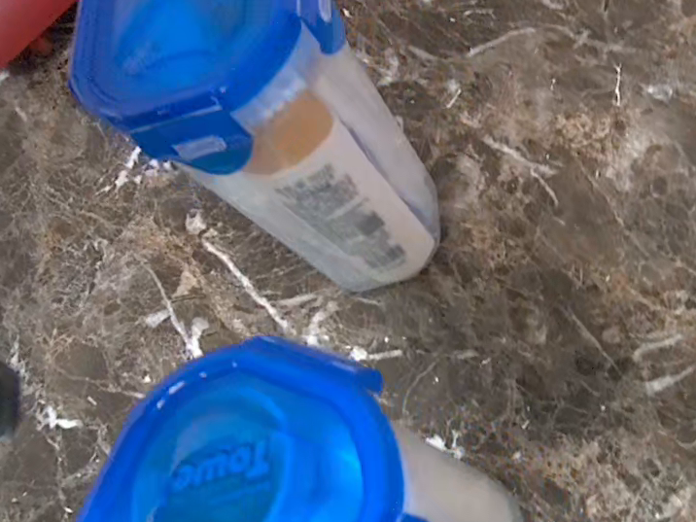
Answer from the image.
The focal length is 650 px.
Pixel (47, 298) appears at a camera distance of 47 centimeters.
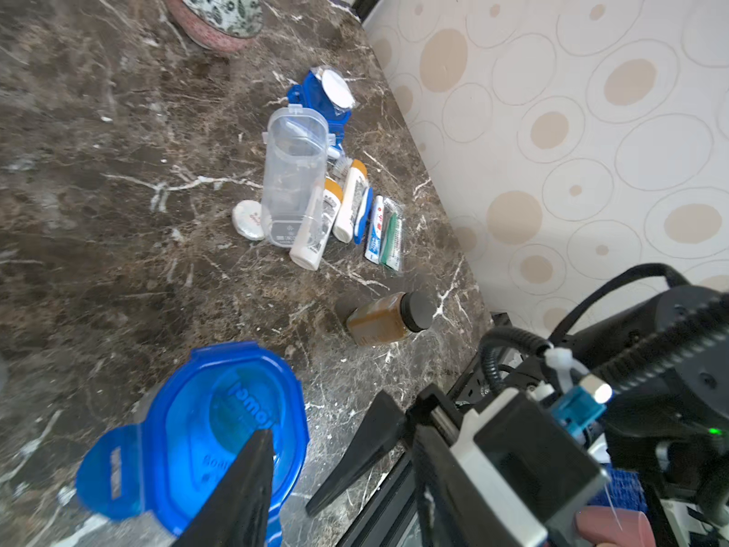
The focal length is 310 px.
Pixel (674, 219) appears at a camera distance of 52 centimeters.
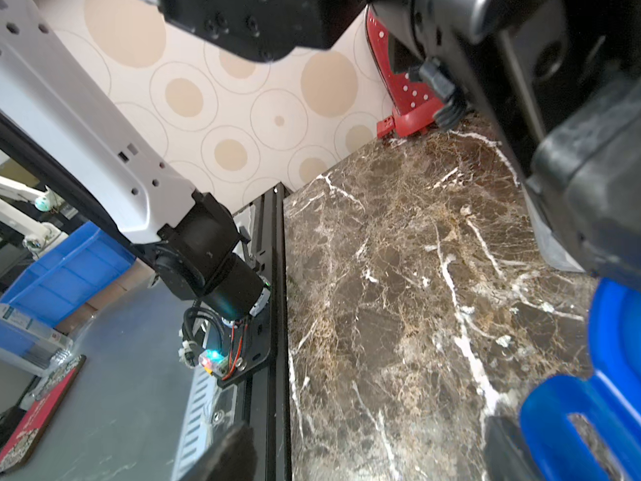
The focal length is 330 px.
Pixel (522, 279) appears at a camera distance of 25 centimeters.
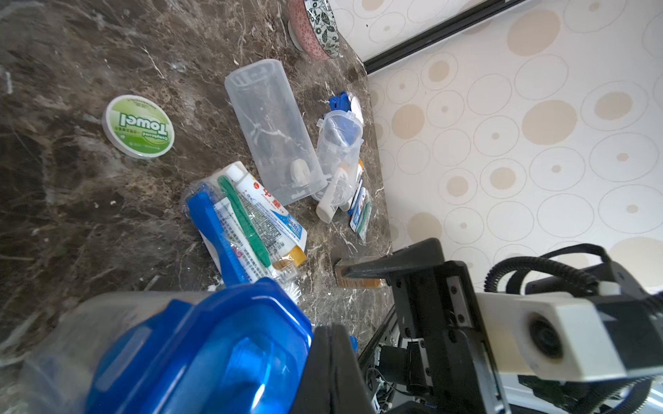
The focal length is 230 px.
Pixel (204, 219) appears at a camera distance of 19 centimeters.
